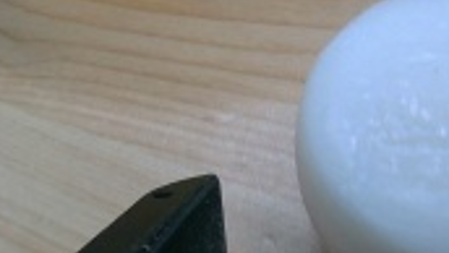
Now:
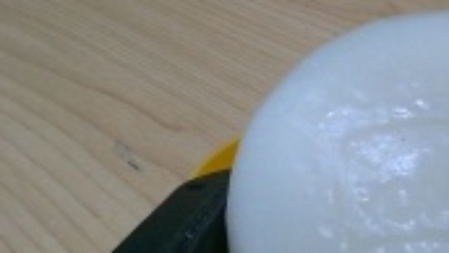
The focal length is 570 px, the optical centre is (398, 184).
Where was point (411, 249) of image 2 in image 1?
moved
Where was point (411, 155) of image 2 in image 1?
moved
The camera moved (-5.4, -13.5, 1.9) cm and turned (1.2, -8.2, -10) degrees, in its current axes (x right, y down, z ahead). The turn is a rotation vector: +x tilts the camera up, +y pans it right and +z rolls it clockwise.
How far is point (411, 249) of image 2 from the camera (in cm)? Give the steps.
Same point in image 1: it moved, so can't triangulate
Estimated depth ≈ 7.0 cm
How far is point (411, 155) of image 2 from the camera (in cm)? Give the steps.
Same point in image 1: it moved, so can't triangulate
Estimated depth ≈ 7.5 cm
